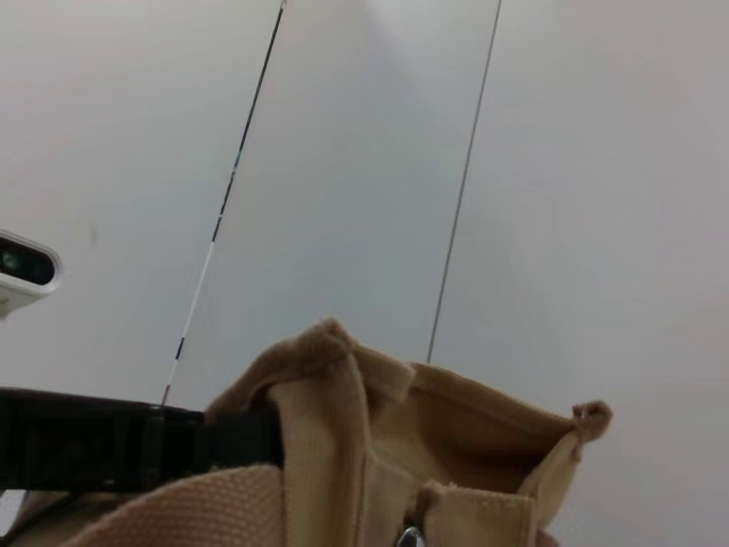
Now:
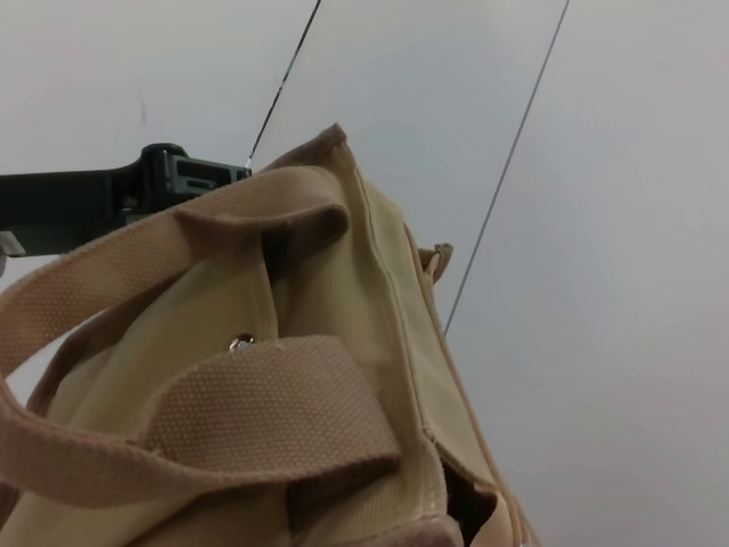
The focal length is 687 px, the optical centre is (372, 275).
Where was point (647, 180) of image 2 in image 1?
[584, 233]
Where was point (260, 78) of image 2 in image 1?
[206, 181]
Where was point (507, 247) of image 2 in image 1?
[463, 315]
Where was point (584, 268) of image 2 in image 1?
[540, 326]
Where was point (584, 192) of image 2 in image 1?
[528, 251]
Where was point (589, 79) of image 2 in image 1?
[515, 143]
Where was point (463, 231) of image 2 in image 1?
[419, 305]
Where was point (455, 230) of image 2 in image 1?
[411, 305]
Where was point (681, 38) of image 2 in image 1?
[594, 94]
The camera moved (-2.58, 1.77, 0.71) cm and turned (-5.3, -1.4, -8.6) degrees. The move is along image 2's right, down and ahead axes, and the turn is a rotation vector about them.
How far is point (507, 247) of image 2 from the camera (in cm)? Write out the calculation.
Match in image 1: (463, 315)
Lens distortion: small
Corrected for the turn = (463, 315) rotated by (5.3, 1.4, 8.6) degrees = (478, 266)
Shift in x = 478 - 507 = -29 px
Pixels from centre = 478 - 372 = 106 px
Depth = (focal length × move right - pixels from centre × move ahead) / shift = (687 × (-2.58) - 106 × 0.71) / (-29) = (-1772.46 - 75.26) / (-29) = -1847.72 / (-29) = 63.7 cm
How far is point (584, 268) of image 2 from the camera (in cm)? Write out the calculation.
Match in image 1: (540, 326)
Lens distortion: small
Corrected for the turn = (540, 326) rotated by (5.3, 1.4, 8.6) degrees = (552, 289)
Shift in x = 552 - 584 = -32 px
Pixels from centre = 552 - 372 = 180 px
Depth = (focal length × move right - pixels from centre × move ahead) / shift = (687 × (-2.58) - 180 × 0.71) / (-32) = (-1772.46 - 127.8) / (-32) = -1900.26 / (-32) = 59.4 cm
